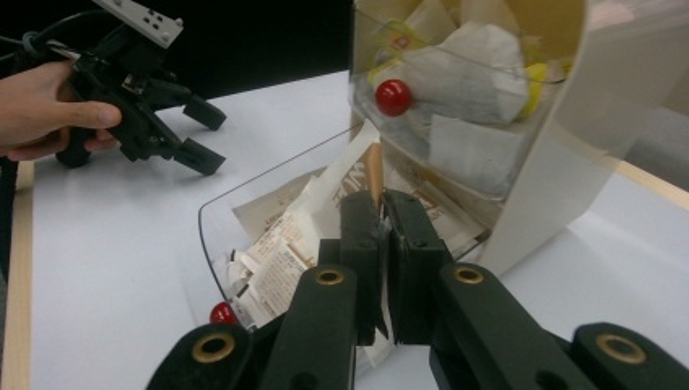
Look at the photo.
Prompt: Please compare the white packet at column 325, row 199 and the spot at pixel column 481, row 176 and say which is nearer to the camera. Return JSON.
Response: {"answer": "white packet at column 325, row 199"}

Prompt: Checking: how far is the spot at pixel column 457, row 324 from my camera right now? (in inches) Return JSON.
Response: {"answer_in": 2.4}

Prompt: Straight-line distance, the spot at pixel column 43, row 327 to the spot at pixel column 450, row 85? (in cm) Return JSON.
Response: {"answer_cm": 27.1}

